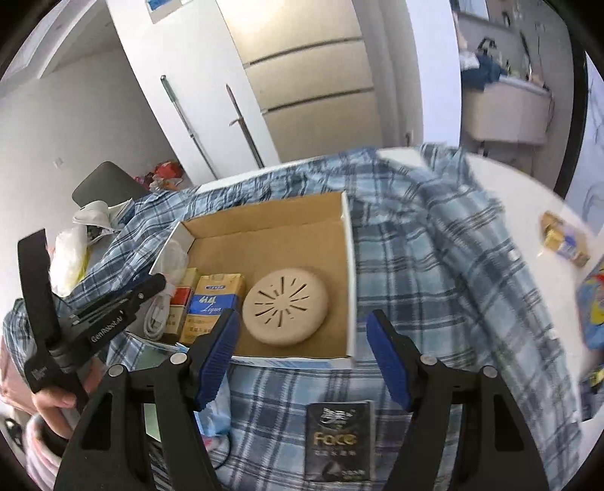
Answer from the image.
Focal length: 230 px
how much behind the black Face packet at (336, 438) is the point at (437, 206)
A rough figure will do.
9 cm
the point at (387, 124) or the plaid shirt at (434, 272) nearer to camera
the plaid shirt at (434, 272)
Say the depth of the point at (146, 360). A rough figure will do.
20 cm
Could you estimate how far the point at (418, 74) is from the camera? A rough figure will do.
76 cm
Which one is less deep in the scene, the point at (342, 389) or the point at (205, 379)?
the point at (205, 379)
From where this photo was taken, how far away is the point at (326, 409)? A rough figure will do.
14 cm
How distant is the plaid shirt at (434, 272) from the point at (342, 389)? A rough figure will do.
14 cm
